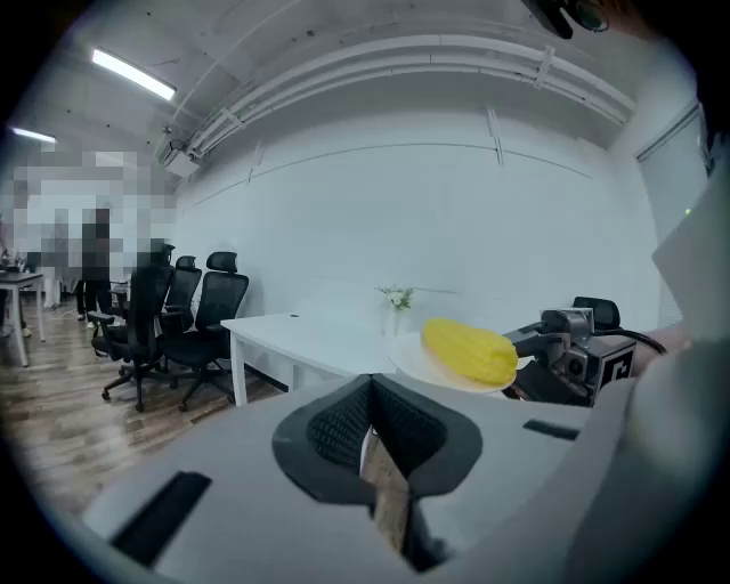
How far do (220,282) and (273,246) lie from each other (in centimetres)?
57.3

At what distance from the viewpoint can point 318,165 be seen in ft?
4.177

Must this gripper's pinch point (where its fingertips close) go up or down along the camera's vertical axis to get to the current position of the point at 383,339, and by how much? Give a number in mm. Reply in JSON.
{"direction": "down", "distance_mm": 218}

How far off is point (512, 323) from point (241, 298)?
79.72 inches

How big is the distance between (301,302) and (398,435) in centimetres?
132.7

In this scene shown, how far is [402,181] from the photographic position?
1078 mm

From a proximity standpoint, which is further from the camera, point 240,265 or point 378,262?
point 240,265

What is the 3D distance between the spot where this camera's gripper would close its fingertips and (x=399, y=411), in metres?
0.036

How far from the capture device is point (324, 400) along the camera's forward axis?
7.2 cm

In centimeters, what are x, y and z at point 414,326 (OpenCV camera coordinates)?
(31.3, 22.4, 106.3)

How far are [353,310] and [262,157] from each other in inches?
78.41

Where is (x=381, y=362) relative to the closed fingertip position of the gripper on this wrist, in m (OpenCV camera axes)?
(0.055, 0.221, 0.530)

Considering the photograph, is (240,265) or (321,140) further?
(240,265)

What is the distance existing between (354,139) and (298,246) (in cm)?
104.4

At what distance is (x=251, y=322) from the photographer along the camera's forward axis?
85.5cm

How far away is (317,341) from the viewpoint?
2.484 ft

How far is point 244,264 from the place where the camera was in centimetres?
150.6

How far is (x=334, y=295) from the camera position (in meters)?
1.220

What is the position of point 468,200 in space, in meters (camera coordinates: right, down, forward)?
(0.673, -0.602, 0.955)

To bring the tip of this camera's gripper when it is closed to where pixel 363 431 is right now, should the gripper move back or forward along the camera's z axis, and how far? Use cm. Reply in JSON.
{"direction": "back", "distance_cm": 1.9}

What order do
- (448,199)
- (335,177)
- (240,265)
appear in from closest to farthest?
(448,199)
(335,177)
(240,265)

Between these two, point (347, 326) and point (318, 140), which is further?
point (318, 140)

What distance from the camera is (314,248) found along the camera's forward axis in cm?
126.9

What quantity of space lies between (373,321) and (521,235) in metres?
1.141

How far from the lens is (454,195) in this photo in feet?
3.212

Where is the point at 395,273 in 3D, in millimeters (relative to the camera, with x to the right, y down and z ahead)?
(192, -120, 1098)

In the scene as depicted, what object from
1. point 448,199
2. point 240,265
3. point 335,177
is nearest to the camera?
point 448,199
